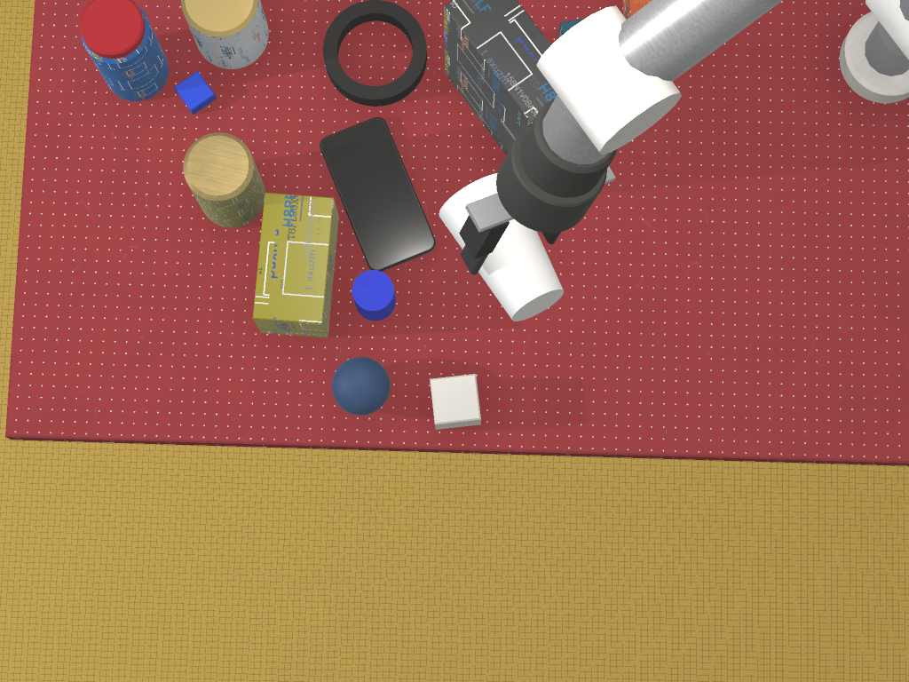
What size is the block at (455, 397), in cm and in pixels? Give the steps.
True size ≈ 4.8 cm
Edge pixels: (453, 377), (458, 426)
Size in pixels = √((458 − 453)² + (426 − 377)²) = 49 px
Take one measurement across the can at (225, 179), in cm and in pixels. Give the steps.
True size ≈ 6.4 cm
Edge pixels: (194, 195), (255, 165)
Size in pixels = √((255 − 194)² + (195 − 165)²) = 68 px
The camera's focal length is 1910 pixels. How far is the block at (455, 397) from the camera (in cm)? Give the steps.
Distance from the camera = focal length × true size / size in pixels = 1910 × 4.8 / 49 = 187.1 cm
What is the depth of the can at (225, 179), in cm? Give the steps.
Distance from the camera = focal length × true size / size in pixels = 1910 × 6.4 / 68 = 179.8 cm
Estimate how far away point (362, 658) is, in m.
2.546
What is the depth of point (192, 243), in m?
1.902
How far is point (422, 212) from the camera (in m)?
1.899
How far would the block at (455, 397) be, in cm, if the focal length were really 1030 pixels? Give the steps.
Distance from the camera = focal length × true size / size in pixels = 1030 × 4.8 / 49 = 100.9 cm
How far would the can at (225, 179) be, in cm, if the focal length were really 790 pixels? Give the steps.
Distance from the camera = focal length × true size / size in pixels = 790 × 6.4 / 68 = 74.4 cm
